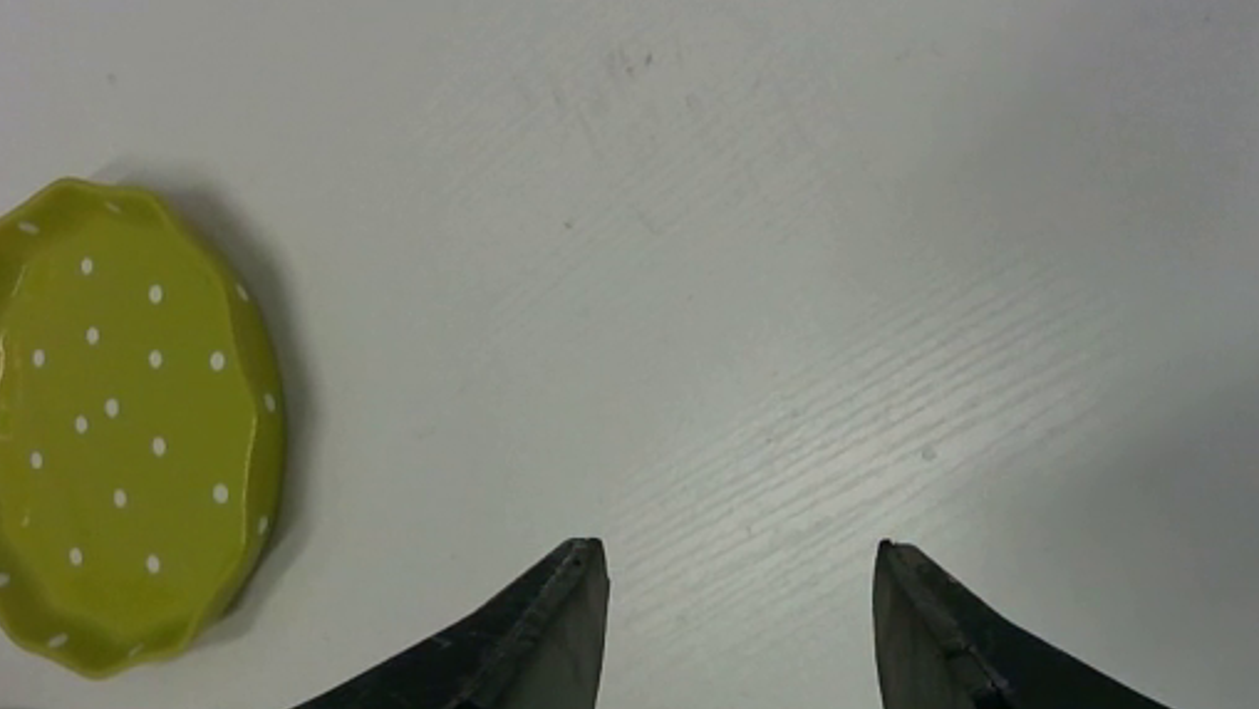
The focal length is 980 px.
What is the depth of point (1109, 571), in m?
0.253
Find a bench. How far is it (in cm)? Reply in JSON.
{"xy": [943, 209], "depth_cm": 26.7}
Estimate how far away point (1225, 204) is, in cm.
24.0
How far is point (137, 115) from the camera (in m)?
0.391
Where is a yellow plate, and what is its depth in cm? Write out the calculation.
Pixel: (112, 430)
Edges: (118, 187), (118, 670)
Span in pixels = 670 - 187 = 483 px
Real span: about 18.7 cm
Distance from the camera = focal length * real span / span in pixels = 980 * 18.7 / 483 = 37.9 cm
